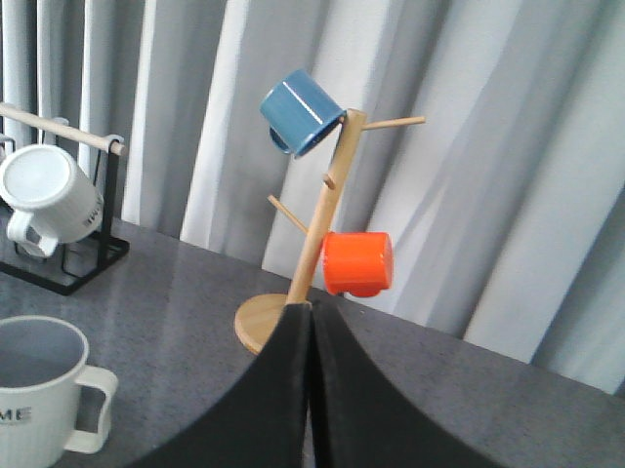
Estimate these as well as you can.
Is it the surface at (108, 107) or the surface at (527, 29) that's closer to the camera? Answer in a sentence. That's the surface at (527, 29).
If I drew a straight line from the surface at (577, 76) to the surface at (108, 107), how long would it be? Tell me briefly. About 24.6 inches.
Distance of the surface at (307, 431) from camera < 1 inch? no
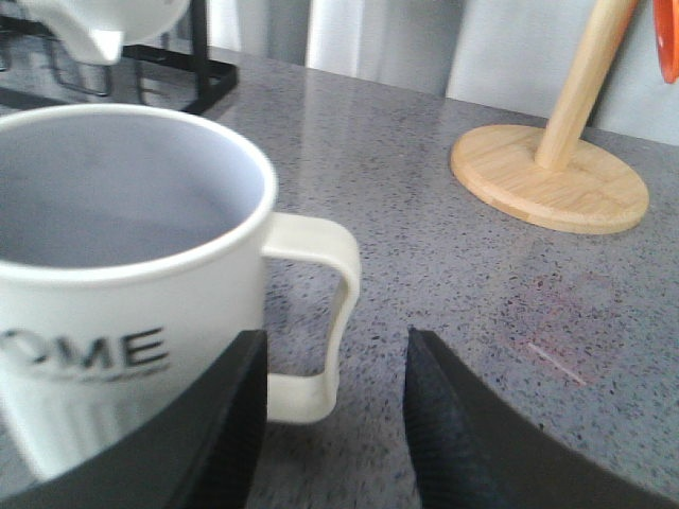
Is it the surface at (620, 176) or the surface at (237, 251) that's closer to the camera? Answer in a sentence. That's the surface at (237, 251).
If I drew a straight line from the surface at (76, 401) to the surface at (28, 250), how long would it be? Tell me briefly. About 2.2 inches.
Distance of the surface at (28, 250) from camera < 3.4 inches? no
